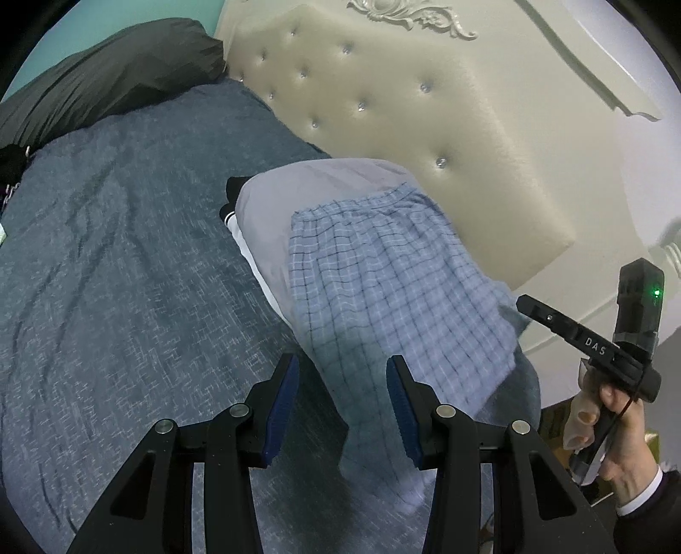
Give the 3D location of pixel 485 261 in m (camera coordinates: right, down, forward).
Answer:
(0.255, -0.050, 0.410)

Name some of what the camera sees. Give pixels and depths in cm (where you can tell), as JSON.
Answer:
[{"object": "folded grey garment", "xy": [273, 205], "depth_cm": 27.6}, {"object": "tufted cream headboard", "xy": [426, 107], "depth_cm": 34.6}, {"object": "blue bedspread", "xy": [107, 256]}, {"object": "plaid shorts", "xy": [383, 298], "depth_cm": 21.7}]

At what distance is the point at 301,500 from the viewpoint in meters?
0.199

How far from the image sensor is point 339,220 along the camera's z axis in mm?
258

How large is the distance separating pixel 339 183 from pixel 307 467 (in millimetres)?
321

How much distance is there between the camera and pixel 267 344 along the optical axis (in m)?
0.284

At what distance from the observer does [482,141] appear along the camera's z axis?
319mm

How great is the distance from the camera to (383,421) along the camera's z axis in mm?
155

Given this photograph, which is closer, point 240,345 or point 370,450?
point 370,450

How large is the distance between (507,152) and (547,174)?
0.075m

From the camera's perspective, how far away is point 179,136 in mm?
425

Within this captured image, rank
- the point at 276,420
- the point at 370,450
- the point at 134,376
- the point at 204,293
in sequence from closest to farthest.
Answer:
the point at 276,420 < the point at 370,450 < the point at 134,376 < the point at 204,293

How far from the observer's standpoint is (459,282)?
0.248 meters

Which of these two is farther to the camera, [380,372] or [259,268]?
[259,268]

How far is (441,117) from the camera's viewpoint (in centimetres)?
34.1

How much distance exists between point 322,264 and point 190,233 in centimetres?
23.2

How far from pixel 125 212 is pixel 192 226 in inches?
5.24

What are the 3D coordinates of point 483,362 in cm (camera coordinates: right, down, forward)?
(12.5, 6.4, 20.0)
